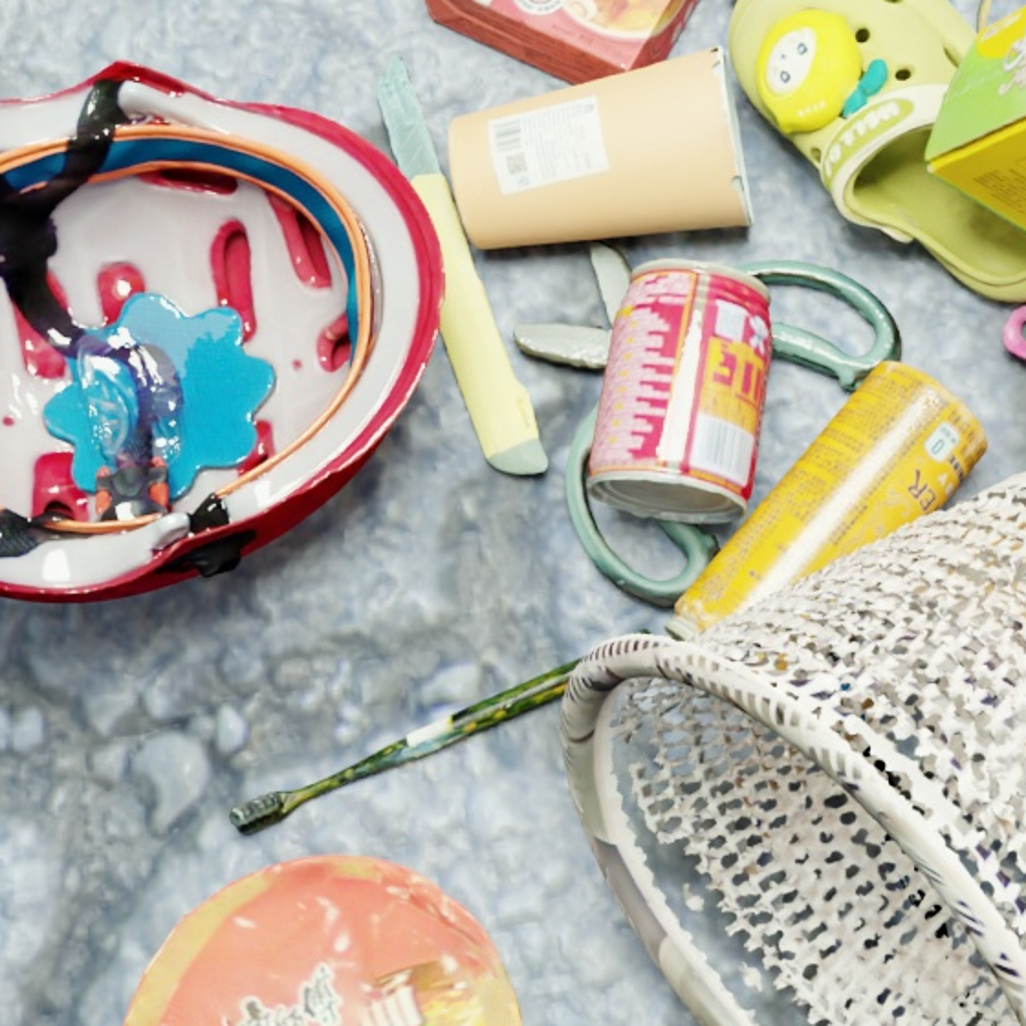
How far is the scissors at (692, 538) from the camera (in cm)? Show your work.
Opposite edges: (851, 279), (591, 564)
Real size across the line of sight ≈ 16.5 cm
Size in pixels = √((851 - 591)² + (564 - 279)²) = 386 px
Focal length ≈ 1680 px
Distance = focal length · real size / size in pixels = 1680 · 16.5 / 386 = 71.8 cm
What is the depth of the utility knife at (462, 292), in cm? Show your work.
Opposite edges: (381, 76), (528, 477)
Real size across the line of sight ≈ 19.0 cm
Size in pixels = √((528 - 381)² + (477 - 76)²) = 427 px
Distance = focal length · real size / size in pixels = 1680 · 19.0 / 427 = 74.8 cm
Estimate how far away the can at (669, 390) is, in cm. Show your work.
Opposite edges: (700, 261), (664, 520)
Real size across the line of sight ≈ 10.6 cm
Size in pixels = √((700 - 664)² + (520 - 261)²) = 261 px
Distance = focal length · real size / size in pixels = 1680 · 10.6 / 261 = 68.2 cm
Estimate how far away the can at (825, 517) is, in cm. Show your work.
Opposite edges: (919, 370), (691, 637)
Real size across the line of sight ≈ 14.3 cm
Size in pixels = √((919 - 691)² + (637 - 370)²) = 351 px
Distance = focal length · real size / size in pixels = 1680 · 14.3 / 351 = 68.4 cm
